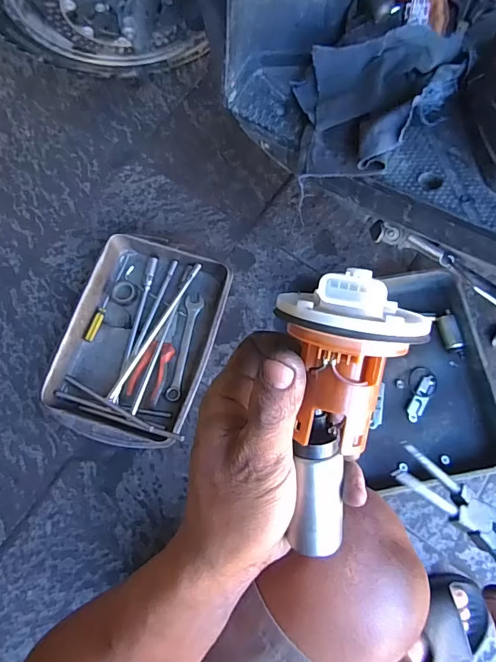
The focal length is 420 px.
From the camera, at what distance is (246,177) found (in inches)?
33.92

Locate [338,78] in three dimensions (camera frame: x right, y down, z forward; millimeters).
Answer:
(112, -311, 520)

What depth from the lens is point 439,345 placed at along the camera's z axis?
0.762 metres

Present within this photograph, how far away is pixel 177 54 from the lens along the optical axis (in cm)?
86.4

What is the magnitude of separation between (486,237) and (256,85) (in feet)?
1.203

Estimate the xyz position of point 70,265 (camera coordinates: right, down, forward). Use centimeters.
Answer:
(-34.1, -12.6, 80.7)

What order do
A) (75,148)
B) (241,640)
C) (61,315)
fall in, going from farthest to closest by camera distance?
(75,148), (61,315), (241,640)

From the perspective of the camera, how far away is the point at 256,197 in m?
0.848

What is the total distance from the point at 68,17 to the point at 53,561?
0.881m

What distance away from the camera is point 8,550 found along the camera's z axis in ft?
2.203

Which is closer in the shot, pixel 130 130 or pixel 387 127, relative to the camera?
pixel 387 127

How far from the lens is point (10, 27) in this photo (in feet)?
2.324

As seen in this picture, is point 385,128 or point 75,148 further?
point 75,148

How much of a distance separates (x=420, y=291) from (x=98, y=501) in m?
0.680

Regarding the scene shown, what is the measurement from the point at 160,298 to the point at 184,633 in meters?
0.600

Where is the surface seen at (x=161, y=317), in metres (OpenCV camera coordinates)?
(-0.157, -0.024, 0.766)

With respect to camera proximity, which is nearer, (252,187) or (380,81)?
(380,81)

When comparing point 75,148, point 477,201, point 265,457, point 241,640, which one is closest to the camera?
point 265,457

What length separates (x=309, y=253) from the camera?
2.679 ft

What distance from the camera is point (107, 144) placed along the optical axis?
875 mm

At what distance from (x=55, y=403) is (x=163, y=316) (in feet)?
0.760

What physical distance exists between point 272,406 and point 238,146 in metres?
0.807

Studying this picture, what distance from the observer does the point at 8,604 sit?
0.649m
